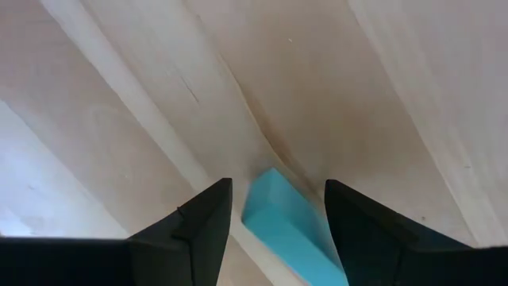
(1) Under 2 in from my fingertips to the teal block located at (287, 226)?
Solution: yes
